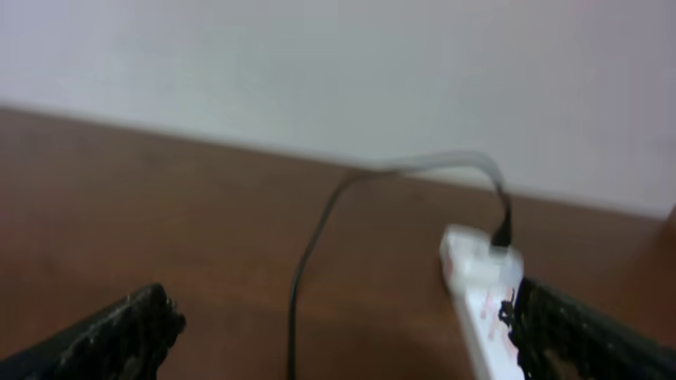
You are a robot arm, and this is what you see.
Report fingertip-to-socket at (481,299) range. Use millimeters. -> 274 millimetres
